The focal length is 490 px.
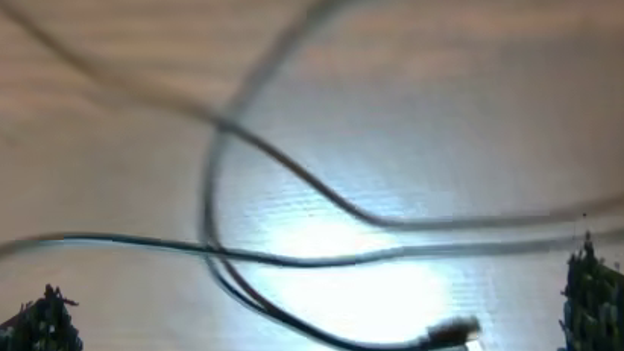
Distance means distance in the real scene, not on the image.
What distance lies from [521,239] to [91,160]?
22.9 centimetres

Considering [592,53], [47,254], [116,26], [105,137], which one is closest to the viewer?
[592,53]

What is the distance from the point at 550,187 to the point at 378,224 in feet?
0.272

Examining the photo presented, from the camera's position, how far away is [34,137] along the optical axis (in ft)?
0.887

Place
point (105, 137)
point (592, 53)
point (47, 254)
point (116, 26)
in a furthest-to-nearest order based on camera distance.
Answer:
point (47, 254), point (105, 137), point (116, 26), point (592, 53)

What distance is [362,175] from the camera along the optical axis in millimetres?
247

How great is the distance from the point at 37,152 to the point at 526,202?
0.857ft

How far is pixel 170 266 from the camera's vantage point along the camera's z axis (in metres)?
0.282

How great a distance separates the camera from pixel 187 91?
0.814ft

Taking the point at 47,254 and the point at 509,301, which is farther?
the point at 47,254

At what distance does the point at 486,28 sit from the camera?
0.711 feet

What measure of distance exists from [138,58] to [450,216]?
176 millimetres

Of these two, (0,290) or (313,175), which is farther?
(0,290)

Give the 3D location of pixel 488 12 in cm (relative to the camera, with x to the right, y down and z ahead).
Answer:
(7.8, -7.2, 21.5)

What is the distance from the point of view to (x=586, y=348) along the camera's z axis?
3.25 inches

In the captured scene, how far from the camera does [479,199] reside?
0.793 feet

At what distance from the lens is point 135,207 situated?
0.274m

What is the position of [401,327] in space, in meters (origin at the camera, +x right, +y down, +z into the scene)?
(0.048, 0.081, 0.271)

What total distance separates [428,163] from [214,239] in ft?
0.399

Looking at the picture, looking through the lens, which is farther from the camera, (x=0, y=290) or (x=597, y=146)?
(x=0, y=290)

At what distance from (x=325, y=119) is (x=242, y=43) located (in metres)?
0.055

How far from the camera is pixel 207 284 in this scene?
282 mm

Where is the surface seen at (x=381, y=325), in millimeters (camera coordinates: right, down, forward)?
(38, 81, 272)
